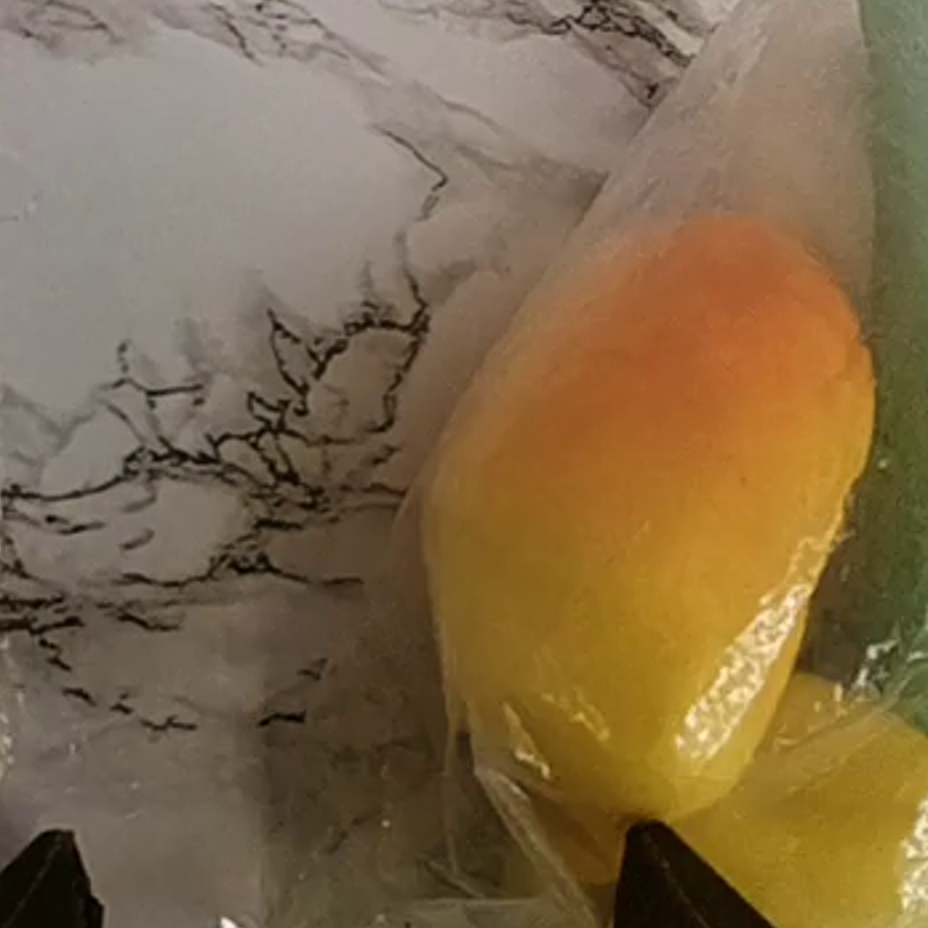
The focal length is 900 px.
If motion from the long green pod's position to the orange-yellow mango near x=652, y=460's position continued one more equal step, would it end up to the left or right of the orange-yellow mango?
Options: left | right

left

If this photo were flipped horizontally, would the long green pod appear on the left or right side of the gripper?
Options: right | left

left

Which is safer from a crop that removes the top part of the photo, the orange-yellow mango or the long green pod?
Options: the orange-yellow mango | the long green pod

the long green pod

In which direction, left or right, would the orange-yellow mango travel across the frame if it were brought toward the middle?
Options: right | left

left

